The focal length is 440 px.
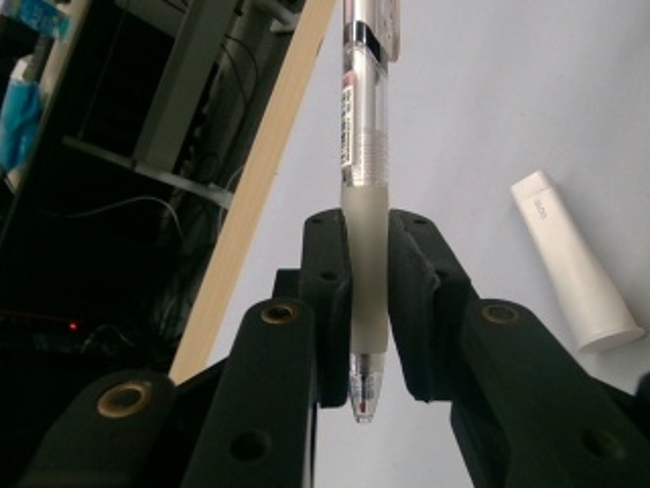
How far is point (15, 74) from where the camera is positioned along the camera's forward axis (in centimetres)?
105.4

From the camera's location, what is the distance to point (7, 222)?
2.997ft

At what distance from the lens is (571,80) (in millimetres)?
240

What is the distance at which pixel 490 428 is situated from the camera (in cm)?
6.5

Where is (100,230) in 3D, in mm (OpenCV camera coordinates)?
(-735, -43, 1463)

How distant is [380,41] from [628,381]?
7.28 inches

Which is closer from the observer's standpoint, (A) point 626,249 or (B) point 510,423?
(B) point 510,423

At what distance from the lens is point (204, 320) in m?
0.488

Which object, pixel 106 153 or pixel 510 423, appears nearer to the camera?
pixel 510 423

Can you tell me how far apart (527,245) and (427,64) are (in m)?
0.160

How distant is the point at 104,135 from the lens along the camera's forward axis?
1405mm

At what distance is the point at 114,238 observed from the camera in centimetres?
148.3

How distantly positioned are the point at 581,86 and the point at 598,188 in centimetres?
6.0

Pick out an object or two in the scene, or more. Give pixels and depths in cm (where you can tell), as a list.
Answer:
- short white tube (575,257): 19.8 cm
- clear pen (360,153)

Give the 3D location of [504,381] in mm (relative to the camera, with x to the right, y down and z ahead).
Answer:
(24, 18, 58)

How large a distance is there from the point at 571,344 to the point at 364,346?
16.1 cm

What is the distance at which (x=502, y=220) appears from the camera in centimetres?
24.9

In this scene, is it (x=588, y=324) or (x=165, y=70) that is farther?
(x=165, y=70)
